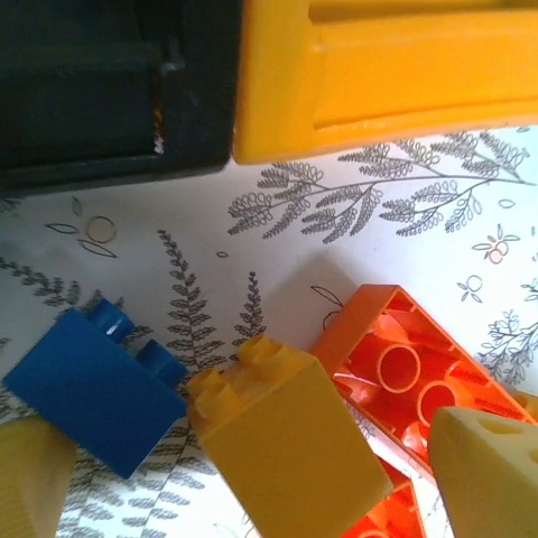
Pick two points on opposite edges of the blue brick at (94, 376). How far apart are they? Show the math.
True span ≈ 3.1 cm
Endpoints: (45, 334), (164, 435)
Span in pixels = √((164 − 45)² + (435 − 334)²) = 156 px
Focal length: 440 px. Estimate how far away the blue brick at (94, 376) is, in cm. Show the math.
Depth = focal length × true span / span in pixels = 440 × 3.1 / 156 = 8.7 cm
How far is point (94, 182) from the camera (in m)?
0.09
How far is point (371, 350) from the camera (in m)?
0.12
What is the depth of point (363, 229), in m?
0.14
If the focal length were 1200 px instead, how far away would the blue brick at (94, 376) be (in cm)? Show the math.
Depth = focal length × true span / span in pixels = 1200 × 3.1 / 156 = 23.8 cm
